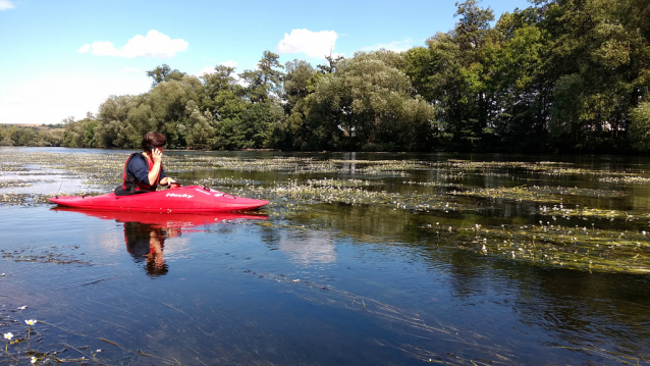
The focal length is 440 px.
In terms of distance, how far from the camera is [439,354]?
166 inches

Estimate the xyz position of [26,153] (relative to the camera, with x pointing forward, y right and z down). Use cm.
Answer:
(6081, -4149, -411)

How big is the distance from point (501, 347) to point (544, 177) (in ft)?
61.5

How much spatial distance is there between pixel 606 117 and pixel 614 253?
43.3 meters

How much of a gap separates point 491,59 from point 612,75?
19803 mm

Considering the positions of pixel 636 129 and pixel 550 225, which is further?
pixel 636 129

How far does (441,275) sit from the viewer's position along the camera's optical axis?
642 centimetres

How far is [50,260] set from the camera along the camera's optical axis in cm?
726

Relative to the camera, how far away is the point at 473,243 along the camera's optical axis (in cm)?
823

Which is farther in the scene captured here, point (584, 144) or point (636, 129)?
point (584, 144)

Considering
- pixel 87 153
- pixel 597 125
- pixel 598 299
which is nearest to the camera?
pixel 598 299

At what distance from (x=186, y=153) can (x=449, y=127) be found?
126 feet

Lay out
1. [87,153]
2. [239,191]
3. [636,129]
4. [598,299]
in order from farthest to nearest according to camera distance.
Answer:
[87,153] > [636,129] > [239,191] > [598,299]

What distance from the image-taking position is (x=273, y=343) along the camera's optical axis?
4.46 m

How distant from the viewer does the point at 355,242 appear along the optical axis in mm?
8594

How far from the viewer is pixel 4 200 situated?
13.7 metres

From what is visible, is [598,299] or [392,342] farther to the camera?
[598,299]

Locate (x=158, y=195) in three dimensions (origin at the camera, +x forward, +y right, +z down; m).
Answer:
(11.40, -4.35, 0.32)

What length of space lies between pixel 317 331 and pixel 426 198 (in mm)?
10161

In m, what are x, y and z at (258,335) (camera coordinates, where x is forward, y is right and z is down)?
(4.60, -0.70, 1.61)

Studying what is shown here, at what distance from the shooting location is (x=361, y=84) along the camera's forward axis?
5975 cm

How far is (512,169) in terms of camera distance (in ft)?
88.2

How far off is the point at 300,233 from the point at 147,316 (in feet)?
14.7
